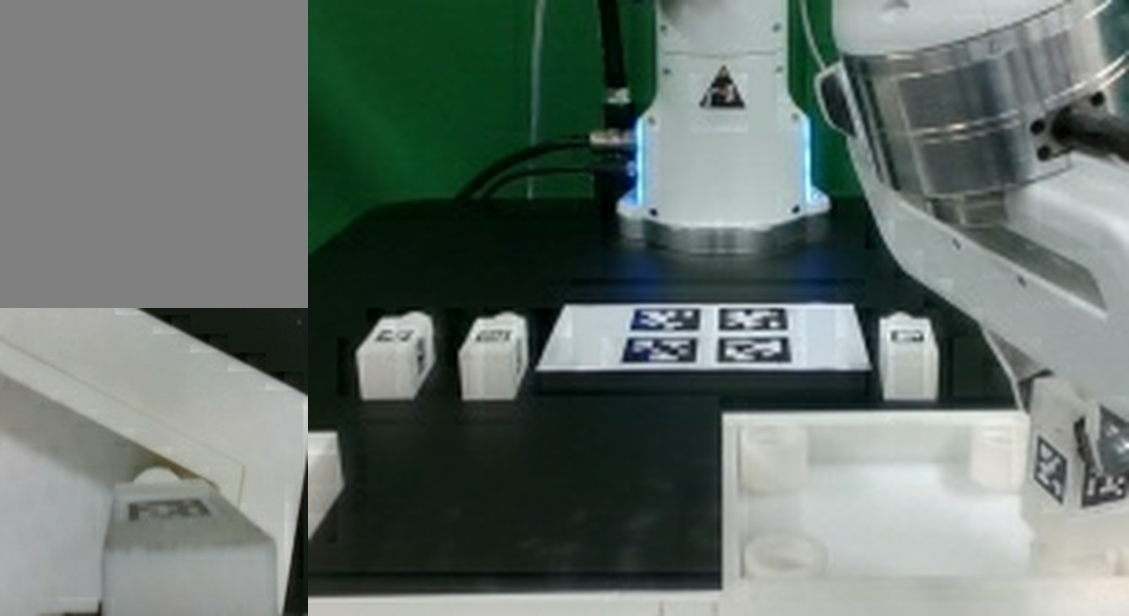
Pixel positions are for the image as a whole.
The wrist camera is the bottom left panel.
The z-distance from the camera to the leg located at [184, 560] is 67 mm.
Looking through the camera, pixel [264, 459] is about 132 mm away.
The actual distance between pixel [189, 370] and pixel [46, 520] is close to 74 mm.
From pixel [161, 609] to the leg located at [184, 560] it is 7 mm.
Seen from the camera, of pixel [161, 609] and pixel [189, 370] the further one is pixel [189, 370].
